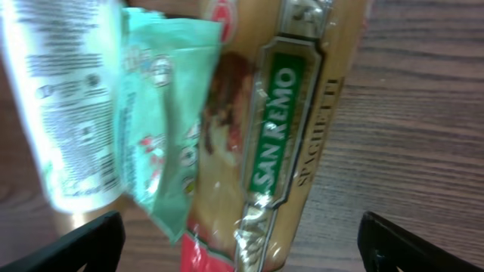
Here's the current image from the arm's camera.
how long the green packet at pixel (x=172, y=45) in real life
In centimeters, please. That's around 10.5 cm.
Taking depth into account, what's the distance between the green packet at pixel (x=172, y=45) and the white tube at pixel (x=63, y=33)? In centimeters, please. Roughly 5.7 cm.
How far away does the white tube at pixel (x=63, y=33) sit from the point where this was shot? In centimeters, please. Somewhere near 11.9 cm.
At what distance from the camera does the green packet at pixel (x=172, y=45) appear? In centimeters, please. Somewhere near 11.1 cm.
